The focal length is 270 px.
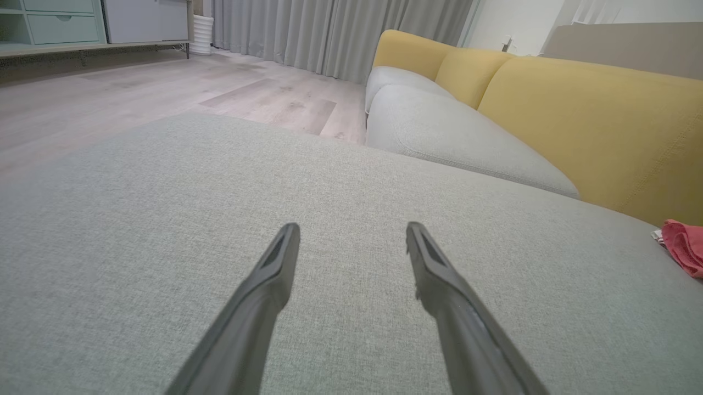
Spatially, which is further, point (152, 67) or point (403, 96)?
point (152, 67)

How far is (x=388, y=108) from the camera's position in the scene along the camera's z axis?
1047 millimetres

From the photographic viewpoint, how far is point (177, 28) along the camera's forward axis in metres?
2.19

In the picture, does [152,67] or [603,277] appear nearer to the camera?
[603,277]

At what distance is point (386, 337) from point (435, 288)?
0.12 metres

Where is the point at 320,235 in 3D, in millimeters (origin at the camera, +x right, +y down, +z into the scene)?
(-28, 24, 244)

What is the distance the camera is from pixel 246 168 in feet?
1.02

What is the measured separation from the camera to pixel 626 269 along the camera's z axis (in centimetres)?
30.8

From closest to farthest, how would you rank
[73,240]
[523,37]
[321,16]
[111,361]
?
[111,361] → [73,240] → [523,37] → [321,16]

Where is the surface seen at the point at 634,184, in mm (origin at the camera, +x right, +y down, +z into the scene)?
(704, -61, 633)

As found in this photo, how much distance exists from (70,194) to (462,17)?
12.838ft

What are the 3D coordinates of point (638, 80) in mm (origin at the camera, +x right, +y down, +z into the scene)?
(793, -352, 690)

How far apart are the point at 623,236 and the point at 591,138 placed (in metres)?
0.54

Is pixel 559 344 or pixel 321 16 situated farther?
pixel 321 16

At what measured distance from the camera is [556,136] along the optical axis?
2.978 feet

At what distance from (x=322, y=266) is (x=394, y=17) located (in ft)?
12.20

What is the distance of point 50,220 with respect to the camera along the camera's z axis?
199mm

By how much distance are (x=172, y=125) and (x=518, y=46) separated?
2281 millimetres

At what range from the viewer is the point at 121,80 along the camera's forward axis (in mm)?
1570

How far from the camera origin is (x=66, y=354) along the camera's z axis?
0.14 metres

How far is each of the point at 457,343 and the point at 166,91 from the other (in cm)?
202.7

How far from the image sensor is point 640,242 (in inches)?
15.49

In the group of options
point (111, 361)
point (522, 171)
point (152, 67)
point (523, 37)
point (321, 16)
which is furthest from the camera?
point (321, 16)
